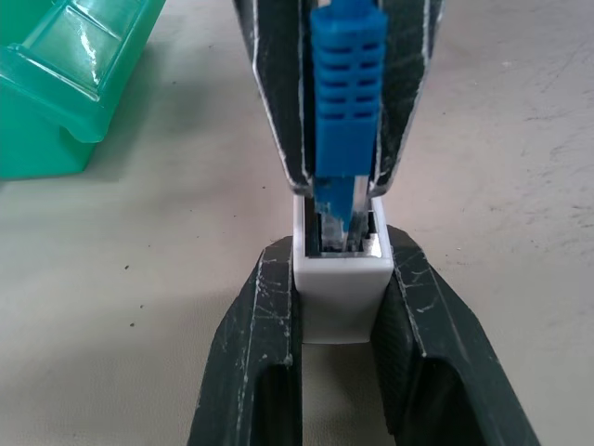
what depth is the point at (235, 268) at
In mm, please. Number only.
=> 102
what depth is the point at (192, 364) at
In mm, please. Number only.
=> 87
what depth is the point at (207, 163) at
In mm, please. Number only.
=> 127
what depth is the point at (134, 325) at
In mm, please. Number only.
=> 95
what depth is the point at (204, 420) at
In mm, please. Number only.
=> 54
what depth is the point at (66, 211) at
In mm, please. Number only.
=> 122
